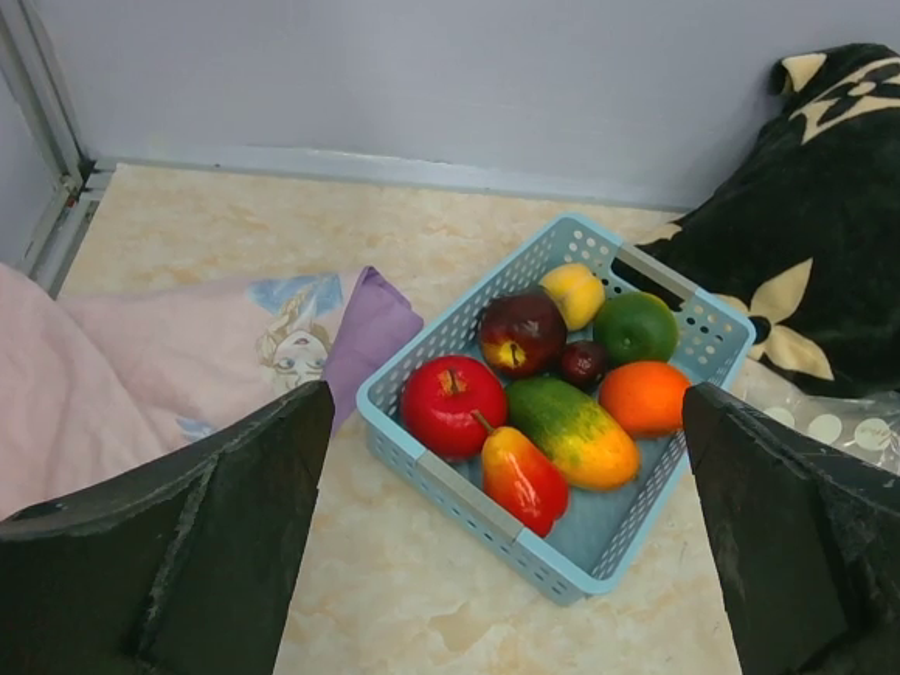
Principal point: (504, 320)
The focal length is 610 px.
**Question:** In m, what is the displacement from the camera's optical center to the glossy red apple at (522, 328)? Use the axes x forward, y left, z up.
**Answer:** (0.499, -0.014, -0.006)

